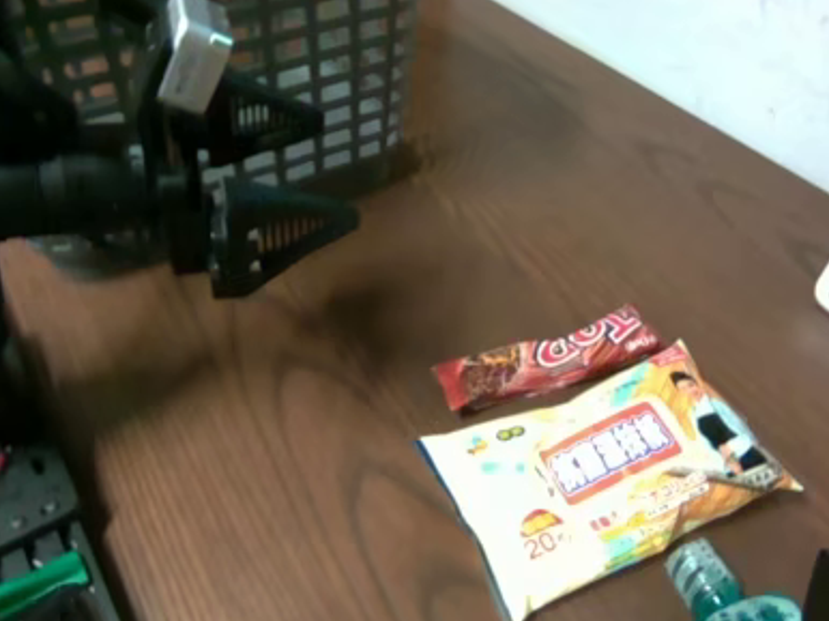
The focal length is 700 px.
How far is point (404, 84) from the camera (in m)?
0.61
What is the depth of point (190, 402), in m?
0.51
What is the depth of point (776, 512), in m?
0.46
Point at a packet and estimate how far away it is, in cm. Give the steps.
Pixel: (589, 478)
Edge pixels: (471, 530), (729, 406)
Apparent size = √((729 − 471)² + (530 − 406)²) = 286 px
Actual size ≈ 19.1 cm
Depth = focal length × actual size / apparent size = 700 × 19.1 / 286 = 46.7 cm
